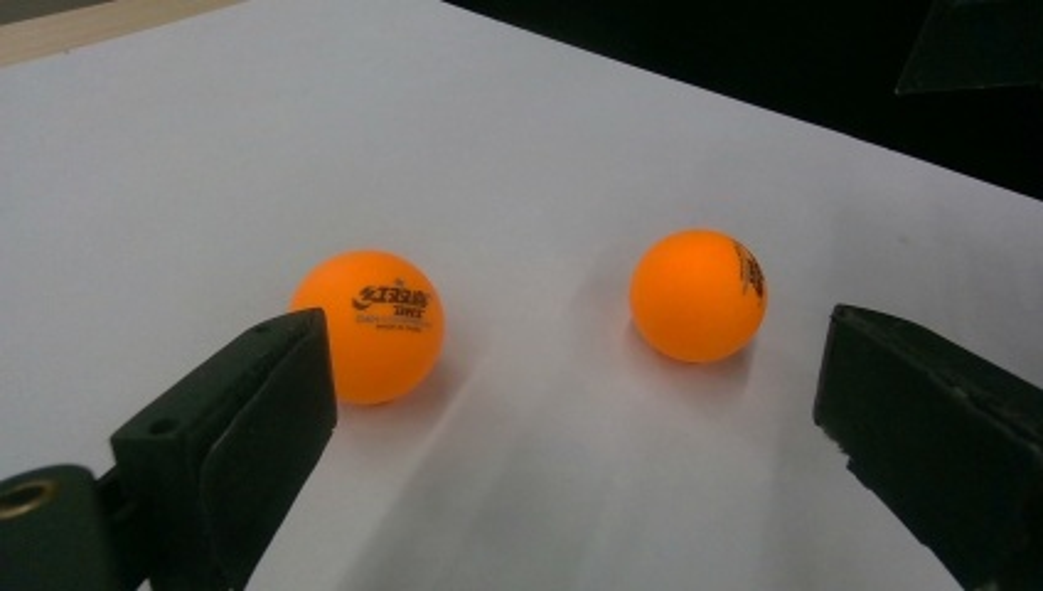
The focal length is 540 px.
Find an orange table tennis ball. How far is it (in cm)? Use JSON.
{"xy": [375, 294], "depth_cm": 12.5}
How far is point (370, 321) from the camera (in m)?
0.123
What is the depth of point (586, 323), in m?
0.179
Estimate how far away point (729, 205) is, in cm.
23.7
